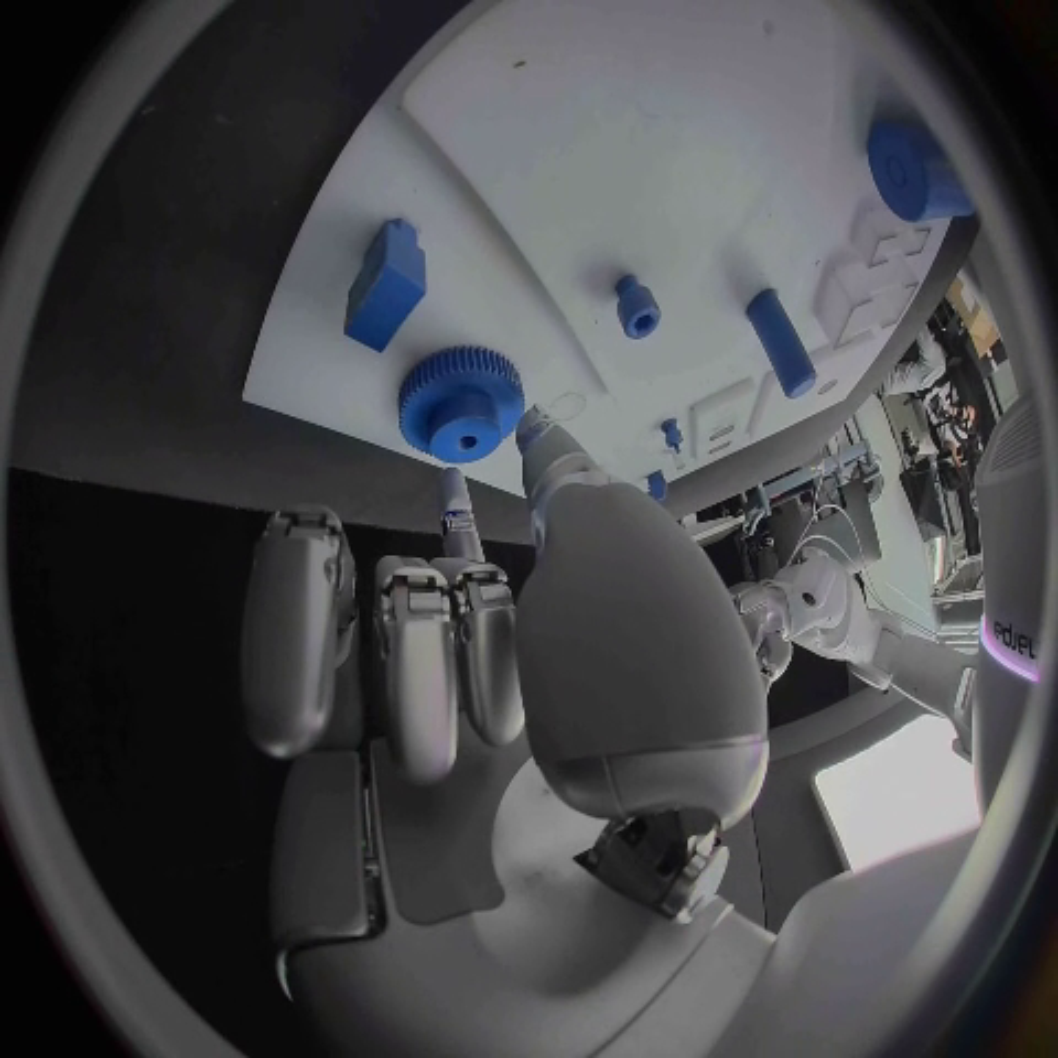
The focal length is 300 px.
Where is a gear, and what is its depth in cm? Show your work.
Position in the image: (461, 400)
Opposite edges: (461, 347), (461, 463)
Apparent size = 463 - 347 = 116 px
True size ≈ 4.8 cm
Depth = focal length × true size / apparent size = 300 × 4.8 / 116 = 12.4 cm
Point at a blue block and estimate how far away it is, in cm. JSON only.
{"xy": [386, 281], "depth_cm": 5.5}
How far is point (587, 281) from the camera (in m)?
0.080
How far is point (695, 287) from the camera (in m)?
0.085
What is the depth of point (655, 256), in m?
0.074
